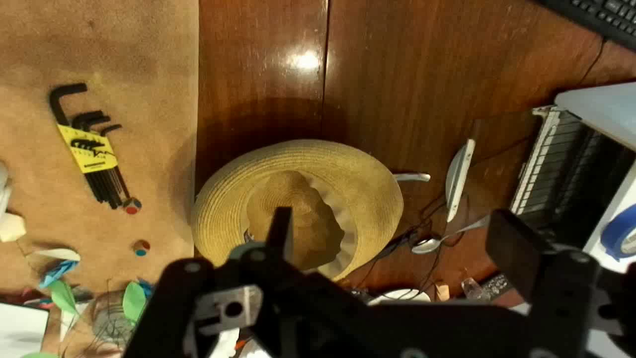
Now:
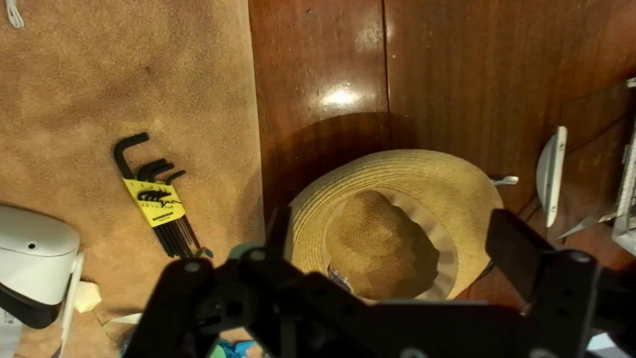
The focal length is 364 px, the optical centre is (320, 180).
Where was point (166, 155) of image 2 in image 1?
[103, 108]
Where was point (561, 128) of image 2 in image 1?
[470, 141]
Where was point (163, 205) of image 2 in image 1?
[95, 154]
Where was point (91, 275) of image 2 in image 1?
[17, 208]
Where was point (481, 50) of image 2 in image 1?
[413, 60]
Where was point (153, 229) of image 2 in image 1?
[84, 175]
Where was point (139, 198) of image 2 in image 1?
[72, 144]
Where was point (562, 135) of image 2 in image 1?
[470, 147]
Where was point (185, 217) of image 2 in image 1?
[117, 167]
